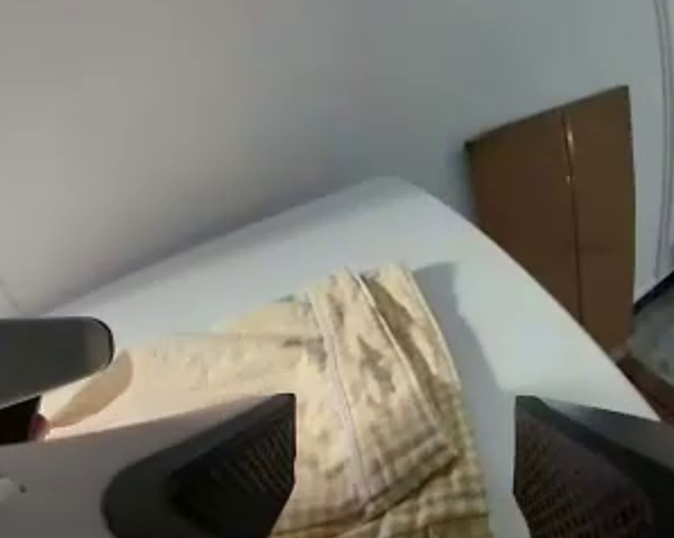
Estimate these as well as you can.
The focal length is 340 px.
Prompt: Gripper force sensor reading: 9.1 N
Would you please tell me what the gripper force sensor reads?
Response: The gripper force sensor reads 9.1 N.

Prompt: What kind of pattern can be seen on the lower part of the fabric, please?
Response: A checked pattern

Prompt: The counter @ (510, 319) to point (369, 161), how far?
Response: 52.6cm

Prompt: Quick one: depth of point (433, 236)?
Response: 30.5cm

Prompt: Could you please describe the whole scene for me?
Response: A folded, pale yellow cloth lies on a white tabletop, with dark gripper parts showing along the bottom and left of the view. Behind the table is a plain, light wall, and a flat brown panel that looks like cardboard stands to the right.

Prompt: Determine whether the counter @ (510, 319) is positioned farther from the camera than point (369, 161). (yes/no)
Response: no

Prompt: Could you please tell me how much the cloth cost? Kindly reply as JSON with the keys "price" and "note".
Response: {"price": null, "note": "The price can't be told from the photo."}

